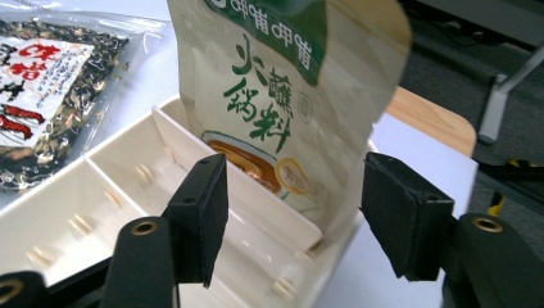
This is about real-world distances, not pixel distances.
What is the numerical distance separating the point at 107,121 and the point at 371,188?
8.64 inches

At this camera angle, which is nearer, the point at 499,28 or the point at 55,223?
the point at 55,223

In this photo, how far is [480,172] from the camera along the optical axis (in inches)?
42.61

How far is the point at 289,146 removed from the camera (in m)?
0.141

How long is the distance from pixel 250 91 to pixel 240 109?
14 mm

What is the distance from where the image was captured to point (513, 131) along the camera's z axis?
1251 mm

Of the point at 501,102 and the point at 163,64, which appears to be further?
the point at 501,102

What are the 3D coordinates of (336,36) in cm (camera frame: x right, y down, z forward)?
(1.9, -3.5, 8.2)

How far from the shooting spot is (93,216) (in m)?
0.181

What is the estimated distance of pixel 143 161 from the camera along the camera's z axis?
0.644 feet

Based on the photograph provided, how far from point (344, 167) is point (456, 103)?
151.5 centimetres

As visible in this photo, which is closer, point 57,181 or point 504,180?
point 57,181

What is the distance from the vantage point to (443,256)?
0.068 meters

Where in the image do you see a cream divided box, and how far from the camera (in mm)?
[77,193], 165 mm

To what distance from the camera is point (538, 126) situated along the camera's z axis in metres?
1.287

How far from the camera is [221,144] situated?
0.175m

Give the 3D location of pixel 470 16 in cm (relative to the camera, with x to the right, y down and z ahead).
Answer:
(90.1, -62.6, 125.6)

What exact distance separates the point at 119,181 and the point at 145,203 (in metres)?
0.023
